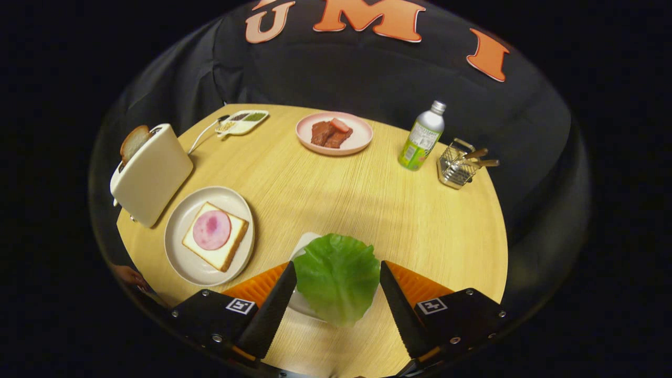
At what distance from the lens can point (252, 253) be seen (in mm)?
239

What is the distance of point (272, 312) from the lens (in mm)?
73

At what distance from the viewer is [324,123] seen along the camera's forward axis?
1.414 ft

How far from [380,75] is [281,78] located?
0.428m

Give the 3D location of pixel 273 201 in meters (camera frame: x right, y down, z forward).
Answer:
(-0.126, 0.013, 0.305)

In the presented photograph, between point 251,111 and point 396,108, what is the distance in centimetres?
51.8

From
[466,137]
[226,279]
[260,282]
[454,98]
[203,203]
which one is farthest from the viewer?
[466,137]

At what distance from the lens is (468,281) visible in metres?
0.220

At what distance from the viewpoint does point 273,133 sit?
438 mm

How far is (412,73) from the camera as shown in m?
0.364

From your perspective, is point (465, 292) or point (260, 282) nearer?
point (465, 292)

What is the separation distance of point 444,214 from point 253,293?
1.175 ft

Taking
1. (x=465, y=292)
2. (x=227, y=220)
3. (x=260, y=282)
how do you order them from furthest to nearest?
1. (x=227, y=220)
2. (x=260, y=282)
3. (x=465, y=292)

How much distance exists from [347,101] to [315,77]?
0.549ft

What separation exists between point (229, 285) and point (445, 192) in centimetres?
48.8

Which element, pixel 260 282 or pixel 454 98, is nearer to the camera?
pixel 260 282

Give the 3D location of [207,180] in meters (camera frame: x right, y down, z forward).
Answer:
(-0.313, -0.040, 0.315)

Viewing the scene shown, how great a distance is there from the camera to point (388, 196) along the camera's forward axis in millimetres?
334

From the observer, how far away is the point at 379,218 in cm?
30.1

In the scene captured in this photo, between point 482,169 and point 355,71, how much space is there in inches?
22.37

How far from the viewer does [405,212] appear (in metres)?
0.310

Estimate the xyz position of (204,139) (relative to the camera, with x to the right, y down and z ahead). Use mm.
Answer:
(-452, -212, 407)

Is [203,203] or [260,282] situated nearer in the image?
[260,282]
